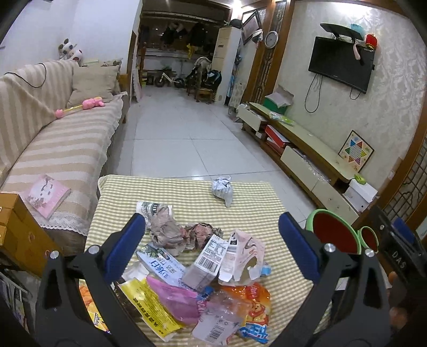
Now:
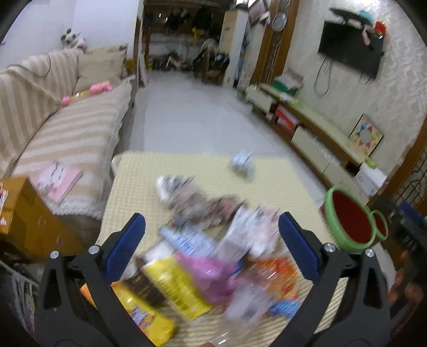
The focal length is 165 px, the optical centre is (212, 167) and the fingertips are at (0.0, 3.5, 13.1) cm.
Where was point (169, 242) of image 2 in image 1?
[145, 264]
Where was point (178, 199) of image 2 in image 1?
[153, 226]
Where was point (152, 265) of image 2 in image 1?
[129, 284]
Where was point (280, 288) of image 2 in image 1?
[249, 312]
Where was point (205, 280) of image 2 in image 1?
[173, 303]
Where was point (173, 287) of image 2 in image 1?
[146, 305]
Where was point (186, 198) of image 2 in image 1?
[160, 225]
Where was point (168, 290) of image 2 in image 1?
[142, 307]
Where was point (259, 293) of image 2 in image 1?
[227, 316]
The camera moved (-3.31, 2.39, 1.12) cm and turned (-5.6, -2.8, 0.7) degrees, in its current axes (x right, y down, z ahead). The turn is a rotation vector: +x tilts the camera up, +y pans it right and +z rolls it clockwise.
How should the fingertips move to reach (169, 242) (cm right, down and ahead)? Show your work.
Same point in image 1: (145, 264)
Lens distortion: too large to triangulate
Estimated depth ≈ 24.1 cm
Right of the camera ≈ -7.0 cm
Down from the camera ≈ 12.0 cm
Offset = (right, down, depth) − fingertips = (-7.0, 12.0, 24.1) − (0.0, 3.5, 13.1) = (-7.0, 8.5, 11.0) cm
If I closed now, would that point be between the fingertips? no
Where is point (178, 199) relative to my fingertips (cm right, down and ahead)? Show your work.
Same point in image 1: (153, 226)
Lens distortion: too large to triangulate
Estimated depth ≈ 26.5 cm
Right of the camera ≈ -5.6 cm
Down from the camera ≈ 5.3 cm
Offset = (right, down, depth) − fingertips = (-5.6, 5.3, 26.5) − (0.0, 3.5, 13.1) = (-5.6, 1.8, 13.4) cm
If I closed now, would that point be between the fingertips? no
